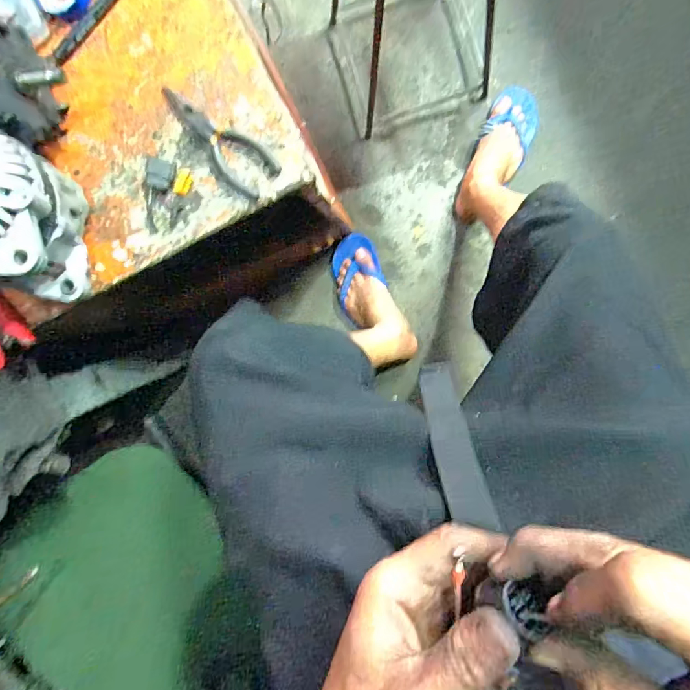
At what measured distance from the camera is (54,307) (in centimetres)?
52.2

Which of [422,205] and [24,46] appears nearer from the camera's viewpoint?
[24,46]

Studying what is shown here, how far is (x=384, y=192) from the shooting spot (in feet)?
3.011

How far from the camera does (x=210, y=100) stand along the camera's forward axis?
1.468 feet

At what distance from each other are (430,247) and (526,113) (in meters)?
0.331

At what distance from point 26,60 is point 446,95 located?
76.4 cm

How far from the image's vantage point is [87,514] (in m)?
0.813

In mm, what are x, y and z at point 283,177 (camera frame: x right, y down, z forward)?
(-64, -181, 449)

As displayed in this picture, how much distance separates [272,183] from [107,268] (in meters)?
0.216

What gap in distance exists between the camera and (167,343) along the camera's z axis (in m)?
0.864

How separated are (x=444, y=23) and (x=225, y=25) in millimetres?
630

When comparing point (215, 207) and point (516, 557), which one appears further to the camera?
point (215, 207)

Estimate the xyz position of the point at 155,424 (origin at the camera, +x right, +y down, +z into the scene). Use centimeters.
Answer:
(-43.0, 17.6, 103.7)

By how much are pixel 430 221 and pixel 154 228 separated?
23.84 inches

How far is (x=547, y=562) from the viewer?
0.195 metres

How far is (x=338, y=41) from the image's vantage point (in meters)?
0.873

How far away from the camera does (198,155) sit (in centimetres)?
46.3

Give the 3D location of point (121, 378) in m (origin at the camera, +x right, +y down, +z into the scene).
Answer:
(-0.375, 0.051, 0.760)

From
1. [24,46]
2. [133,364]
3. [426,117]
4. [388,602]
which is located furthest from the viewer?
[426,117]

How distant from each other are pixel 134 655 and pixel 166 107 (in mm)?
932

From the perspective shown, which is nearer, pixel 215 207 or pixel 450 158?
pixel 215 207

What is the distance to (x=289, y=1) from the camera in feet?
2.807

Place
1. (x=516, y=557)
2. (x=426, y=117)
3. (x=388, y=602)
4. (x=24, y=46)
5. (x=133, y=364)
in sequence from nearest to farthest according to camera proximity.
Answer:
(x=516, y=557) → (x=388, y=602) → (x=24, y=46) → (x=133, y=364) → (x=426, y=117)
